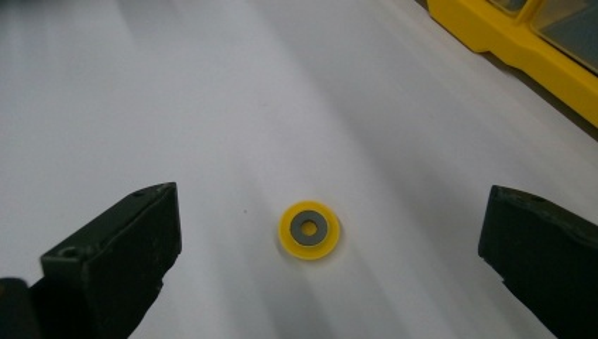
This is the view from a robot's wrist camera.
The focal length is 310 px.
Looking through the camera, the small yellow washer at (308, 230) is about 15.2 cm away.
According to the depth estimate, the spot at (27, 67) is 22.4 cm from the camera.
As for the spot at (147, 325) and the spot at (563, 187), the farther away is the spot at (563, 187).
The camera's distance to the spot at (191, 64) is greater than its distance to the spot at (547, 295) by 15.1 cm.
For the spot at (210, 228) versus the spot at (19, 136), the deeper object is the spot at (19, 136).
